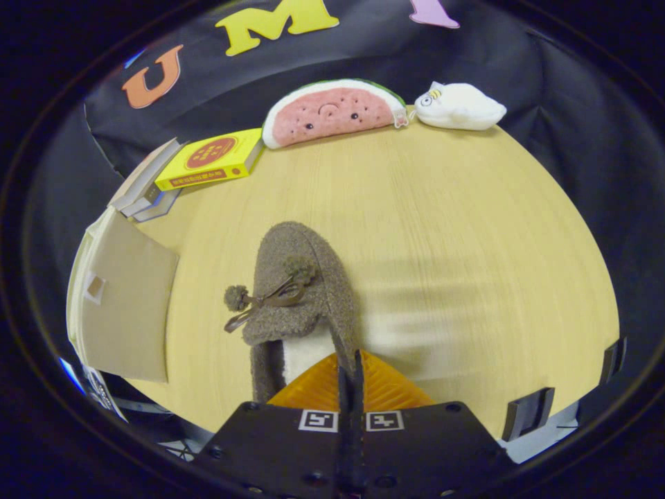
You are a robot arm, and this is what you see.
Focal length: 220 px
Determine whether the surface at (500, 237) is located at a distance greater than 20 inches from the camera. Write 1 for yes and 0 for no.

0

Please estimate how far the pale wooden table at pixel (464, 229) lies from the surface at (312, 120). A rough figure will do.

about 14 inches

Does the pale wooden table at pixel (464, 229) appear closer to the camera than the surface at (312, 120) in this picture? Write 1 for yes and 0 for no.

1

